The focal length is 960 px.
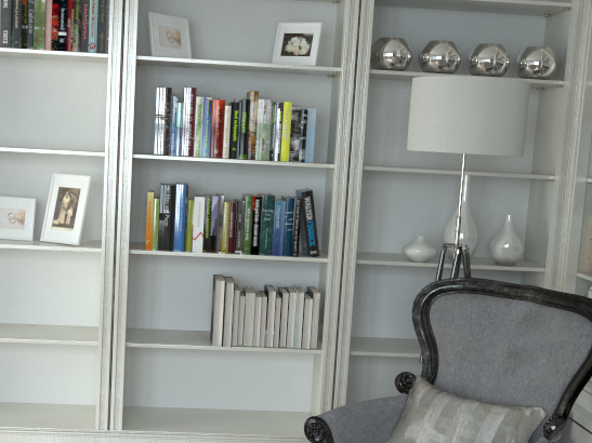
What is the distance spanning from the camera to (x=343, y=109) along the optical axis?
409 cm

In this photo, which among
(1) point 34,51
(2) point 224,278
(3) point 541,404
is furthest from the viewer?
(2) point 224,278

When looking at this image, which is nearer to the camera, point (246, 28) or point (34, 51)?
point (34, 51)

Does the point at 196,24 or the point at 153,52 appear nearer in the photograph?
the point at 153,52

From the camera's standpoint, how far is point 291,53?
4165 millimetres

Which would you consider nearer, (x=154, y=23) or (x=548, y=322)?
(x=548, y=322)

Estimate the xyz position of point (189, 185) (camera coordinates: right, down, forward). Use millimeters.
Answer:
(-488, -166, 4404)

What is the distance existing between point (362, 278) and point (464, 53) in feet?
3.73

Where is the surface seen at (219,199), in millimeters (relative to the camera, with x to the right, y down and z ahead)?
(-332, -95, 4134)

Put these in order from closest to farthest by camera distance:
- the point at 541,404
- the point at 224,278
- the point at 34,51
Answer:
1. the point at 541,404
2. the point at 34,51
3. the point at 224,278

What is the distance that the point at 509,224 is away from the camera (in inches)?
170

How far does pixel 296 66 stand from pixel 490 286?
4.21 ft

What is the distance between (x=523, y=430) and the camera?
3101mm

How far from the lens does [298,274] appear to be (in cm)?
451

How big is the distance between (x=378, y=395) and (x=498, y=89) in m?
1.77

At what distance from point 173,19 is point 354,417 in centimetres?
191

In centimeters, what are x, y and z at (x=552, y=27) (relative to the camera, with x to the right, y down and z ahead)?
(115, -87, 447)

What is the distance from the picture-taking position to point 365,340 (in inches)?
177

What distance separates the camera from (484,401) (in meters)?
3.32

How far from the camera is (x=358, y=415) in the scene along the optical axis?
10.8 feet

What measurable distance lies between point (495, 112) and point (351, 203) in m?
0.87

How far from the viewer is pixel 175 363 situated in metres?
4.47

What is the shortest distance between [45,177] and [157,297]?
75cm
